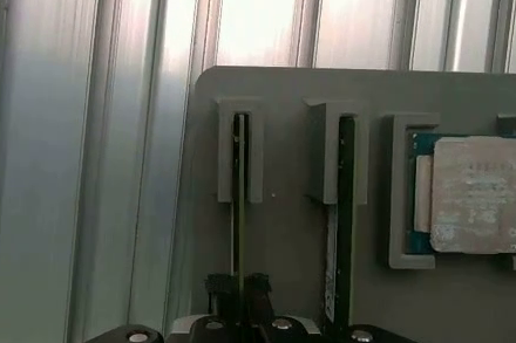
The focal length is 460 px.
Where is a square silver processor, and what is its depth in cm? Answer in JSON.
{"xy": [483, 196], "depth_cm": 16.5}
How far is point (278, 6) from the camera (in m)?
0.186
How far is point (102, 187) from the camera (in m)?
0.184
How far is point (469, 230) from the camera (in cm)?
16.6
